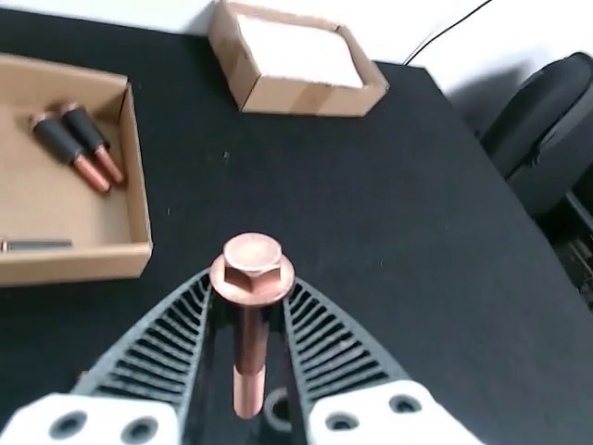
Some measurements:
1. Distance from camera to the copper bolt at [248, 344]: does it exceed 200 mm? Yes or no?
No.
2. Distance from camera to the spot at [46, 326]: does it exceed 500 mm? Yes or no?
No.
3. Distance from camera to the spot at [113, 201]: does it exceed 400 mm? Yes or no?
No.
4. Distance from camera to the spot at [522, 209]: does it exceed 370 mm? Yes or no?
Yes.
5. Distance from camera to the spot at [211, 18]: does it exceed 800 mm? Yes or no?
No.
6. Distance from camera to the spot at [309, 54]: does it exceed 700 mm? Yes or no?
No.
7. If I drew a straight line from the copper bolt at [248, 344] to the spot at [113, 201], how long would it be (millimetres)? A rough figure will do. Leave out the unit.
224
